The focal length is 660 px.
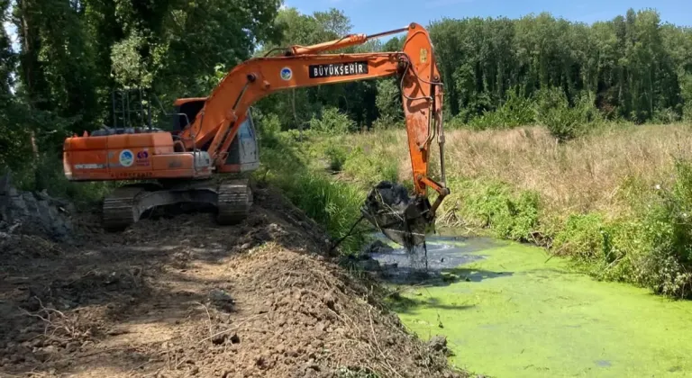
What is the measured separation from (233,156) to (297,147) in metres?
16.5

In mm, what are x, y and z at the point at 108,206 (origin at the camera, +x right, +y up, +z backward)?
(-3185, -236, -8859)

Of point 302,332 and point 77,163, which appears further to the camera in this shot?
point 77,163

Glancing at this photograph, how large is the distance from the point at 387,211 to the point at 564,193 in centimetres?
528

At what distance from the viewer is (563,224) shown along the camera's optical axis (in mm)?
12172

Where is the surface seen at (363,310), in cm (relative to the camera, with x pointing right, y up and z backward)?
(16, -109, -596)

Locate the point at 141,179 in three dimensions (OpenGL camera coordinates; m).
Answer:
(-2.93, 0.14, -9.43)

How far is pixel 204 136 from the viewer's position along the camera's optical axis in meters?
10.1

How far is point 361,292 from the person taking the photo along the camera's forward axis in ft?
23.1

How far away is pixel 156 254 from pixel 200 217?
222 centimetres

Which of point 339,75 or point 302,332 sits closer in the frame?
point 302,332

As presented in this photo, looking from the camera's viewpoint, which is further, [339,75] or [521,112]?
[521,112]

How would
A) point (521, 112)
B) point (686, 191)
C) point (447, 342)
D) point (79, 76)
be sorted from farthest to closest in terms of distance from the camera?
point (521, 112)
point (79, 76)
point (686, 191)
point (447, 342)

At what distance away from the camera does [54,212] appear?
8883mm

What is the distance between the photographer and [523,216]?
13422 mm

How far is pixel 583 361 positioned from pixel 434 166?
12422 mm

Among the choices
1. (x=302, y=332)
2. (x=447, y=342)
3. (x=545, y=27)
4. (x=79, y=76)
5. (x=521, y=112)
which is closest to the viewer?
(x=302, y=332)

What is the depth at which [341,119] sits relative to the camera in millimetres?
33000

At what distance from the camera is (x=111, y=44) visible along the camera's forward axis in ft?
61.0

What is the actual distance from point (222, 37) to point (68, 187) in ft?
32.7

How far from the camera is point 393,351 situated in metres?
4.95

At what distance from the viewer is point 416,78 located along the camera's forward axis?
30.9 ft

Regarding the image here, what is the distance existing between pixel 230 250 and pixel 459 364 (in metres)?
3.23
